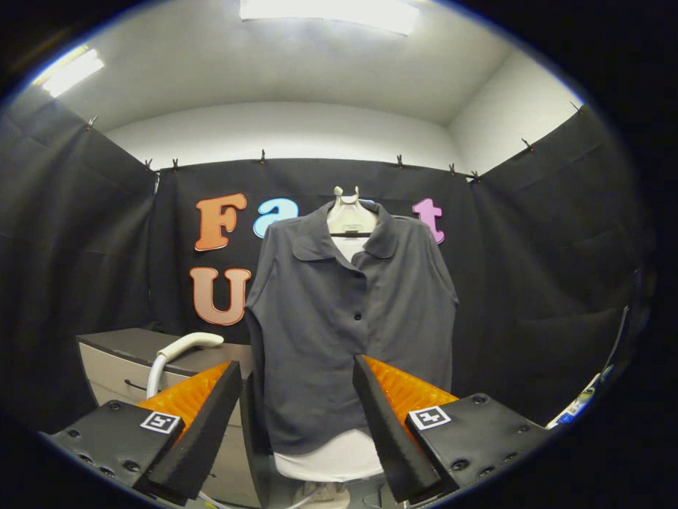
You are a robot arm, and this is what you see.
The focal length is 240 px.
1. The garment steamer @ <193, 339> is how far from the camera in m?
approximately 0.523 m
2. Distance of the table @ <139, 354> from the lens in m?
approximately 0.381 m
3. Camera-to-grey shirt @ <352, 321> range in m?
approximately 0.463 m
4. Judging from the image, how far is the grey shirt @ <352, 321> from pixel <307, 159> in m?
approximately 1.165 m
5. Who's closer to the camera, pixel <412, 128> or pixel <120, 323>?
pixel <120, 323>
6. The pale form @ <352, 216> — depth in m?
approximately 0.575 m
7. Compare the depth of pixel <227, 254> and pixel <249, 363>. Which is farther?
pixel <227, 254>
